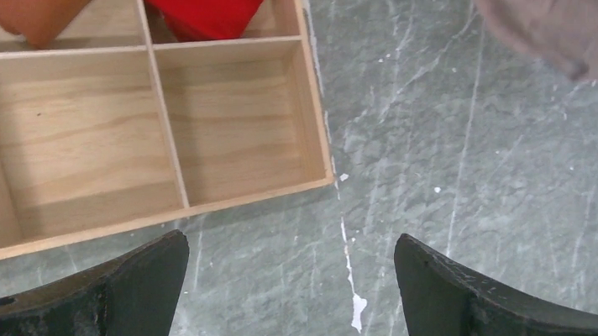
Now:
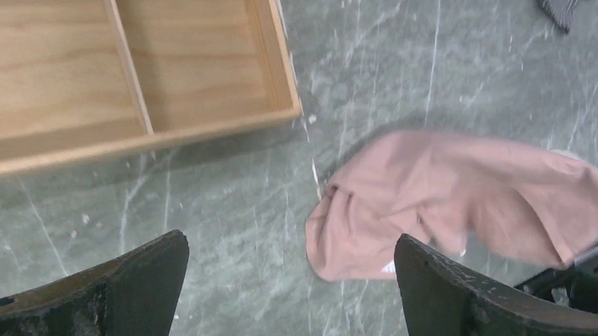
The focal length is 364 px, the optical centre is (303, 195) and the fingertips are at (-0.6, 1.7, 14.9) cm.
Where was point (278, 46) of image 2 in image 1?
[313, 110]
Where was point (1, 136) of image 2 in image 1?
[50, 201]
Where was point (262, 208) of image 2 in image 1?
[289, 267]
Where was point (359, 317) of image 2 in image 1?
out of view
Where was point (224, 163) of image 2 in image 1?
[255, 222]
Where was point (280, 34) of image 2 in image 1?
[316, 96]
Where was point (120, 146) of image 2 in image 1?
[156, 221]
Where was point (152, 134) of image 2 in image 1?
[187, 208]
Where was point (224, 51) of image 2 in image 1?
[261, 113]
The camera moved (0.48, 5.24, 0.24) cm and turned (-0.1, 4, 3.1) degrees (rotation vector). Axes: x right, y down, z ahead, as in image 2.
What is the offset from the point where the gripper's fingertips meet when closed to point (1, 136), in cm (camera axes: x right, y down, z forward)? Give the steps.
In image 1: (50, 201)
Lens distortion: small
Corrected for the turn = (50, 201) rotated by (0.1, -4, -3.1) degrees = (11, 216)
Disparity in y = 216 - 136 = 80 px
Pixels from centre = 216 - 195 = 21 px
Depth = (focal length · move down - pixels from centre · move ahead) / disparity = (364 · 5.24 - 21 · 0.24) / 80 = (1907.36 - 5.04) / 80 = 1902.32 / 80 = 23.8 cm
Right of the camera ≈ -20.1 cm
Down from the camera ≈ -3.9 cm
Offset = (right, down, depth) - fingertips = (-20.1, -3.9, 23.8) - (-0.6, 1.7, 14.9) = (-19.5, -5.6, 8.9) cm
Between the fingers? no
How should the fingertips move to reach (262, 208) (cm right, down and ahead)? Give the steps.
In image 1: (289, 267)
Lens distortion: small
Corrected for the turn = (289, 267) rotated by (0.1, -4, -3.1) degrees = (267, 268)
Disparity in y = 268 - 208 = 60 px
Pixels from centre = 268 - 195 = 73 px
Depth = (focal length · move down - pixels from centre · move ahead) / disparity = (364 · 5.24 - 73 · 0.24) / 60 = (1907.36 - 17.52) / 60 = 1889.84 / 60 = 31.5 cm
Right of the camera = (x - centre x) · depth / focal length = (262 - 303) · 31.5 / 364 = -3.5 cm
Down from the camera = (y - centre y) · depth / focal length = (208 - 195) · 31.5 / 364 = 1.1 cm
Offset = (right, down, depth) - fingertips = (-3.5, 1.1, 31.5) - (-0.6, 1.7, 14.9) = (-2.9, -0.6, 16.6) cm
Between the fingers? no
